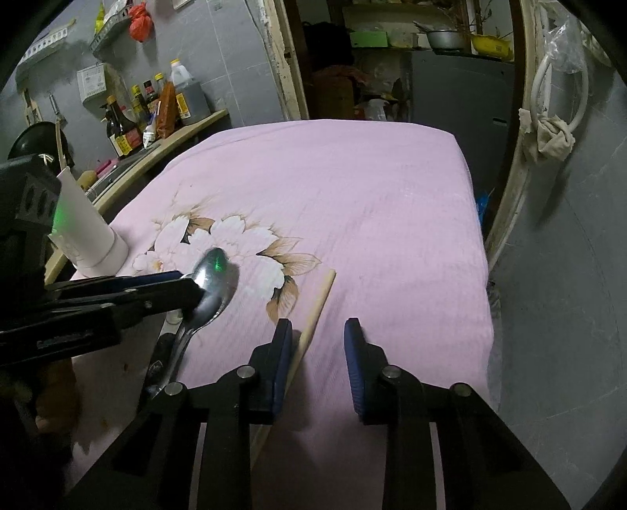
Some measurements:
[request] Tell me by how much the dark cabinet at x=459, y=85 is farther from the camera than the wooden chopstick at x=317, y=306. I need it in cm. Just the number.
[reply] 46.5
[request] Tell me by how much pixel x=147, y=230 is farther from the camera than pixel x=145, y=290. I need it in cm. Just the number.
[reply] 12.0
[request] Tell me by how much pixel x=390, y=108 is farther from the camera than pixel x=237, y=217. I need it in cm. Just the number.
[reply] 106.4
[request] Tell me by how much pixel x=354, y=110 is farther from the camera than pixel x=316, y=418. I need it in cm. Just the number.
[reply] 118.9
